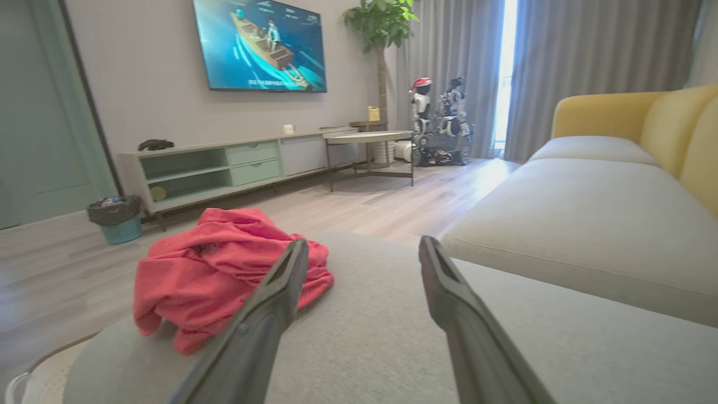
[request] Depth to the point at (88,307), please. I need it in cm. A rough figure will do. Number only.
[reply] 104
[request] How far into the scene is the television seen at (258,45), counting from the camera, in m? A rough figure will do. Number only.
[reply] 2.23
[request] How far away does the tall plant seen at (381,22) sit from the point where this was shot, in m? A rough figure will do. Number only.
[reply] 3.02
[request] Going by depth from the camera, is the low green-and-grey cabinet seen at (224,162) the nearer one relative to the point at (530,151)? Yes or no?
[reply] yes
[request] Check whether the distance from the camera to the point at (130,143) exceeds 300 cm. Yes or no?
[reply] no
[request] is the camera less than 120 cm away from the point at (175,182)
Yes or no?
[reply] no
